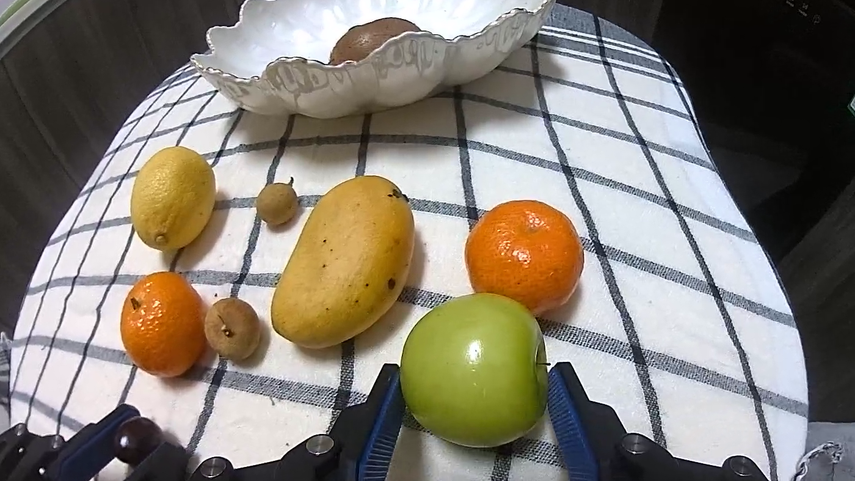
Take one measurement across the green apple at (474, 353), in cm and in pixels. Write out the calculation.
Physical span ≈ 4.6 cm
Endpoints: (474, 294), (474, 446)
Apparent span = 446 - 294 = 152 px
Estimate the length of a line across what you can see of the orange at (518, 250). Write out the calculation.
Physical span ≈ 4.4 cm
Endpoints: (470, 232), (580, 274)
Apparent span = sqrt((580 - 470)^2 + (274 - 232)^2) = 118 px
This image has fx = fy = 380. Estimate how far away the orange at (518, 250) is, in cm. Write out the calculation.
Distance from the camera = focal length * physical span / apparent span = 380 * 4.4 / 118 = 14.2 cm
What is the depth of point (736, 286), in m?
0.159
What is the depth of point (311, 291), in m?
0.126
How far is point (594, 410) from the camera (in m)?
0.089
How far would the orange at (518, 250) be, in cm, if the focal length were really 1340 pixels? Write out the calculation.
Distance from the camera = focal length * physical span / apparent span = 1340 * 4.4 / 118 = 50.0 cm
